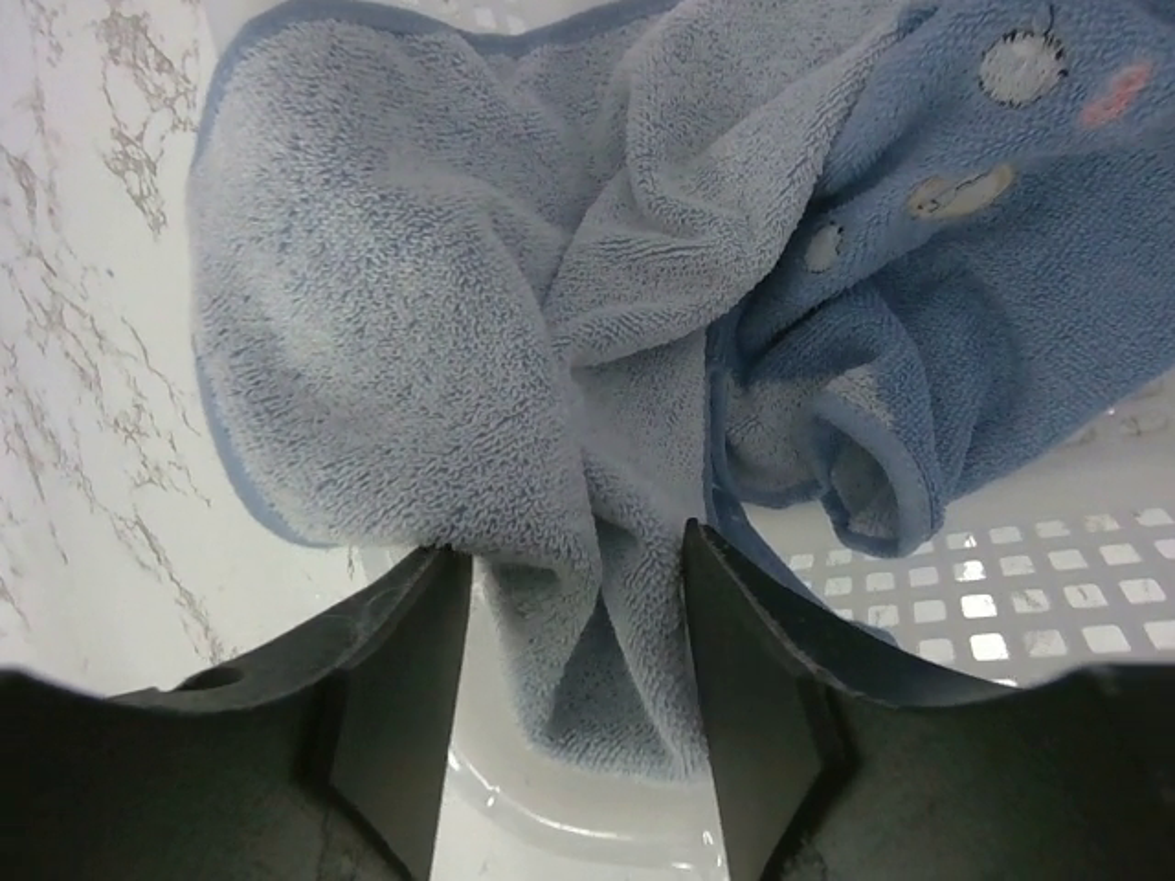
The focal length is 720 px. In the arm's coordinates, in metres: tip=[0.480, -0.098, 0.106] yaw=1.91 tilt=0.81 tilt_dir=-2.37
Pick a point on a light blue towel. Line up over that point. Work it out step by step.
Light blue towel: at (388, 276)
Where the gripper would land: (575, 542)
Gap right in the picture ≈ -0.029 m
Gap up in the picture ≈ 0.054 m
Picture right, in the arm's axes = (cos(yaw), sin(yaw)) = (cos(1.91), sin(1.91)) = (-0.333, 0.943)
Picture up, in the arm's axes = (-sin(yaw), cos(yaw)) = (-0.943, -0.333)
Move = gap right × picture right + gap up × picture up = -0.029 × (-0.333, 0.943) + 0.054 × (-0.943, -0.333) = (-0.041, -0.045) m
Goal = tip + move = (0.480, -0.098) + (-0.041, -0.045) = (0.439, -0.143) m
Length of the move = √((-0.041)² + (-0.045)²) = 0.061 m
Lined up before the move (within 0.02 m)? 0.061 ≥ 0.02, so no
